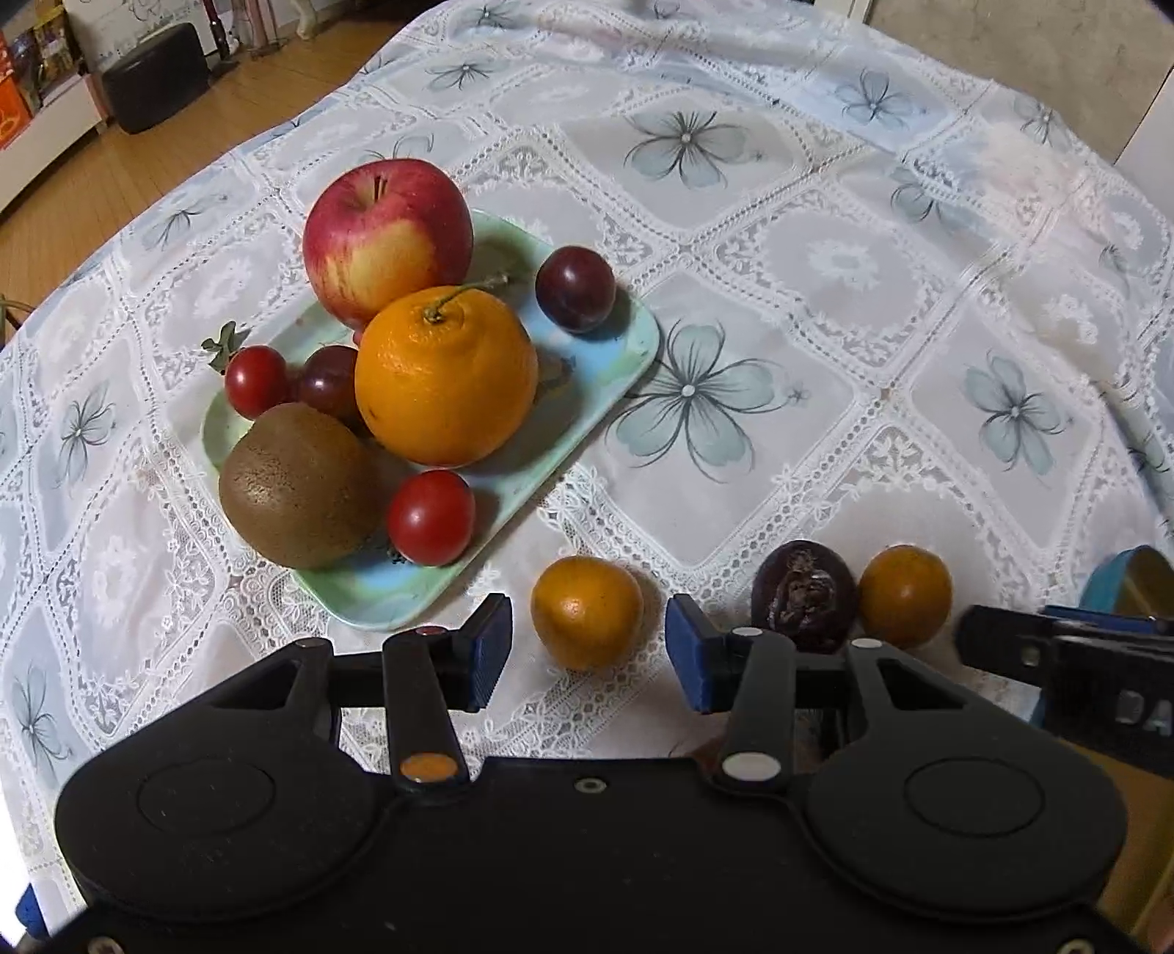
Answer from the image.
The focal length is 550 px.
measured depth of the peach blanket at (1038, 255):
no peach blanket visible
pale green rectangular tray pixel:
(624, 344)
